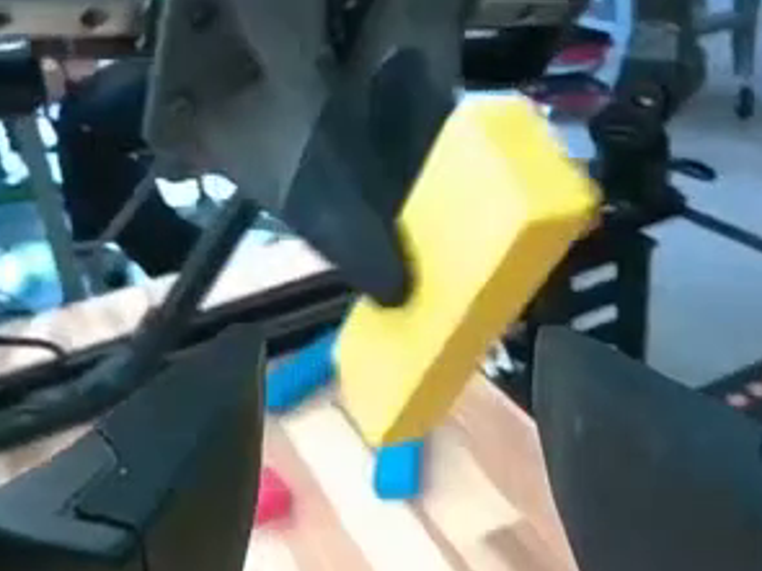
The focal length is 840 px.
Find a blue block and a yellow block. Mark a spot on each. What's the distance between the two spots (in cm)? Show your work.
Blue block: at (399, 471), depth ~ 48.9 cm
Yellow block: at (502, 205), depth ~ 12.7 cm
Gap in the image plane ~ 15.1 cm
Depth gap = 48.9 - 12.7 = 36.2 cm
Straight-line distance = sqrt(gap in the image plane**2 + depth gap**2) = sqrt(15.1**2 + 36.2**2) = 39.2 cm
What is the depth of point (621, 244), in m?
0.717
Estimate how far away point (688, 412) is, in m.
0.078
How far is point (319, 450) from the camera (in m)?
0.531
